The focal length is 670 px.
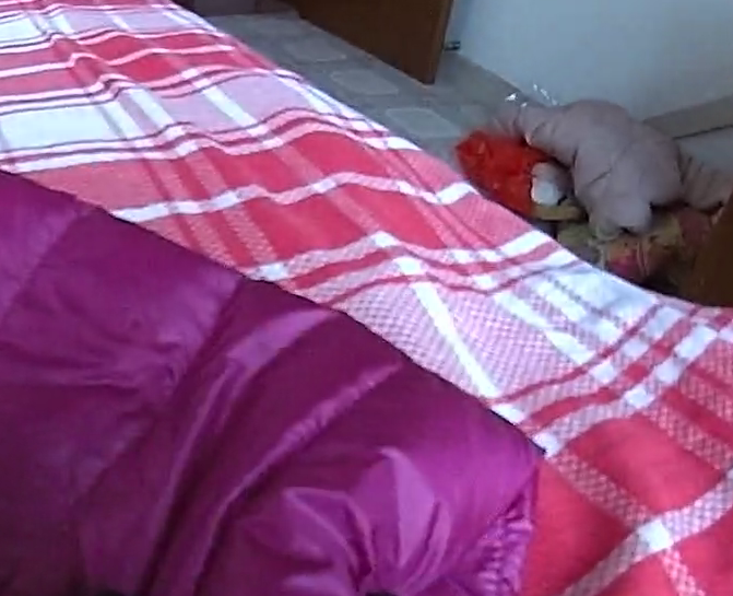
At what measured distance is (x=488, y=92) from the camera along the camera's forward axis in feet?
6.595

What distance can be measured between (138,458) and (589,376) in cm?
13.0

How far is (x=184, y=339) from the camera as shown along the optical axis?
0.146 meters

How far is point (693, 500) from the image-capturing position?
146 mm

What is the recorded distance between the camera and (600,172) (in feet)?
4.371

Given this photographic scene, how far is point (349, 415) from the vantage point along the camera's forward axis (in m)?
0.124

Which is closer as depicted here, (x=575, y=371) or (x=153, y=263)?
(x=153, y=263)

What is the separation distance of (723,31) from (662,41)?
7.20 inches

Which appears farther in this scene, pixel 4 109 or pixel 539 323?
pixel 4 109

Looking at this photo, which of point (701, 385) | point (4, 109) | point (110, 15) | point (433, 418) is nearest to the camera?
point (433, 418)

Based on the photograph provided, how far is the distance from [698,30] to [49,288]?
1686mm

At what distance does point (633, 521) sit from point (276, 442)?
0.085 m

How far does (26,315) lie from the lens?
0.142 metres

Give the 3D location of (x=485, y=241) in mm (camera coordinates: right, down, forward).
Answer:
(44, -22, 248)

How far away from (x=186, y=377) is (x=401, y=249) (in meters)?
0.101

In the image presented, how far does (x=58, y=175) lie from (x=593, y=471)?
0.202 meters

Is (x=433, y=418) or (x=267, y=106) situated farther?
(x=267, y=106)

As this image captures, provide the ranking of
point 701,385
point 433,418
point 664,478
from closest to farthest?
point 433,418 < point 664,478 < point 701,385

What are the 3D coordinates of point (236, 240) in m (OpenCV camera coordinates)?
(-0.041, -0.019, 0.213)

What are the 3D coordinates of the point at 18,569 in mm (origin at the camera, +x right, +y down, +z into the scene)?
(-63, 48, 102)

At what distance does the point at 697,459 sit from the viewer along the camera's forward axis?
157 mm

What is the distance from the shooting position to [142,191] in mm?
227

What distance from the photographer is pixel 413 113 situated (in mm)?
1923
